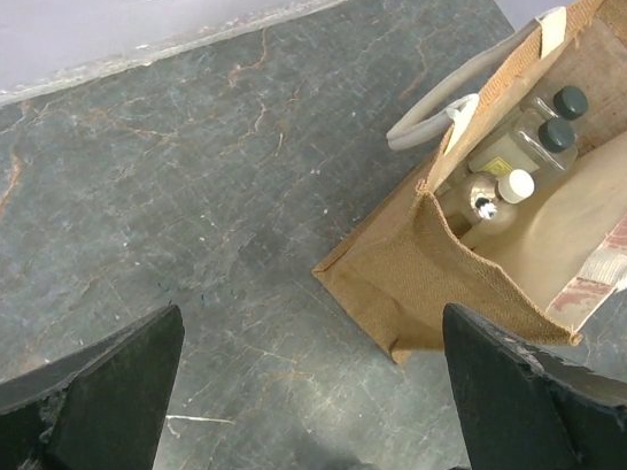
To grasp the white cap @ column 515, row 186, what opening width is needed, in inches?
Roughly 1.4 in
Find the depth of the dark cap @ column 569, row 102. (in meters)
Roughly 0.469 m
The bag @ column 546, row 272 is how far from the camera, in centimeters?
Roughly 37.1 cm
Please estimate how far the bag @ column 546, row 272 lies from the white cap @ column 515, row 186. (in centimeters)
Roughly 10.3 cm
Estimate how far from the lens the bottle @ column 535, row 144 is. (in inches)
Roughly 18.1 in
